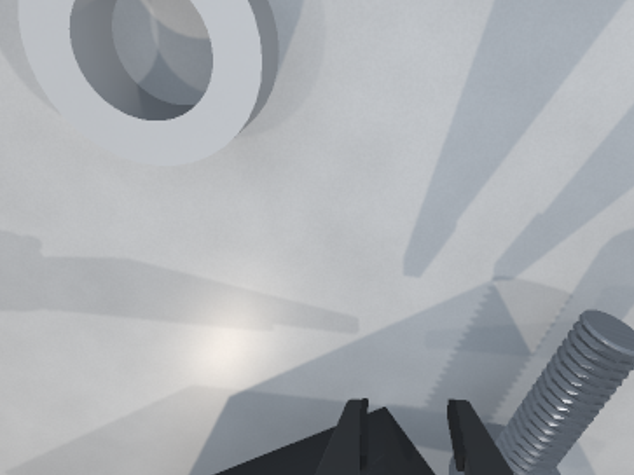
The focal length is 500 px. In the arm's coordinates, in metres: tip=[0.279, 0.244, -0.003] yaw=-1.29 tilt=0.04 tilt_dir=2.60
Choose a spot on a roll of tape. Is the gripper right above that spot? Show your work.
Roll of tape: pixel (84, 46)
Where the gripper would land: (405, 337)
Gap right in the image ≈ -0.078 m
Gap up in the image ≈ 0.092 m
Image right, in the arm's axes = (cos(yaw), sin(yaw)) = (cos(-1.29), sin(-1.29)) = (0.277, -0.961)
Image up, in the arm's axes = (-sin(yaw), cos(yaw)) = (0.961, 0.277)
Move = gap right × image right + gap up × image up = -0.078 × (0.277, -0.961) + 0.092 × (0.961, 0.277) = (0.067, 0.100) m
Target = tip + move = (0.279, 0.244) + (0.067, 0.100) = (0.346, 0.344) m
Length of the move = √(0.067² + 0.100²) = 0.120 m
Lined up (within 0.02 m)? 0.120 ≥ 0.02, so no
